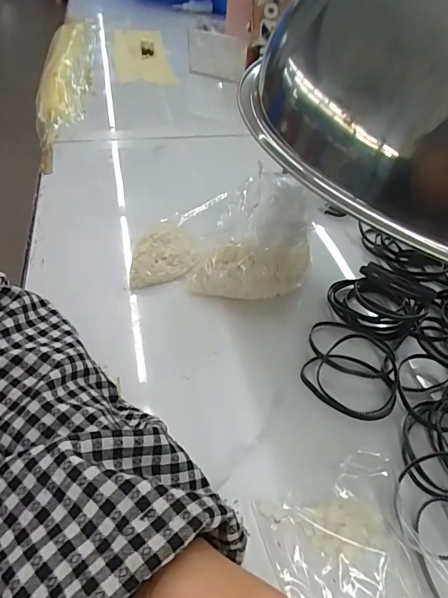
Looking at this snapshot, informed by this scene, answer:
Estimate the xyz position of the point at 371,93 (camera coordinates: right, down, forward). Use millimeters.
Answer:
(74, -103, 215)

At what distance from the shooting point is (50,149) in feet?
1.810

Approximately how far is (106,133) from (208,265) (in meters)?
0.332

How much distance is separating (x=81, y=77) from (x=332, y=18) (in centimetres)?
66.5

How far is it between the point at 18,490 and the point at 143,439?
0.184 feet

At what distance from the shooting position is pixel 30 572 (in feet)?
0.523

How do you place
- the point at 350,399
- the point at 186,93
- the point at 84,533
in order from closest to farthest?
1. the point at 84,533
2. the point at 350,399
3. the point at 186,93

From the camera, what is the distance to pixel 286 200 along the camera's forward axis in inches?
12.91

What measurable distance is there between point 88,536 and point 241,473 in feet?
0.378

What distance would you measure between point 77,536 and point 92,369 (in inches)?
4.31

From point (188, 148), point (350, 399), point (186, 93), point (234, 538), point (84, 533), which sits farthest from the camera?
point (186, 93)

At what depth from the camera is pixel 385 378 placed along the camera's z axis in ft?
1.040

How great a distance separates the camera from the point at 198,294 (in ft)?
1.215

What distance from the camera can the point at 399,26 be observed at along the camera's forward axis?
199mm

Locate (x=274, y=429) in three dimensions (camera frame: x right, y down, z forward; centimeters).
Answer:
(3.4, 8.7, 28.7)

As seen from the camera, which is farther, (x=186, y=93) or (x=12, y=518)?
(x=186, y=93)

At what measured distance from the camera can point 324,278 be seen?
1.234 feet

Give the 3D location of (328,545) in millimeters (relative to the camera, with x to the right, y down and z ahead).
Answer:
(58, 136, 237)

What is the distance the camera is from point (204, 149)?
59.0cm

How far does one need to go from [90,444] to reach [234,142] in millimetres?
497

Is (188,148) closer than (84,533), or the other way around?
(84,533)

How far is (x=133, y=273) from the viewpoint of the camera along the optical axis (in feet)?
1.227

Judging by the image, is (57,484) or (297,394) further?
(297,394)
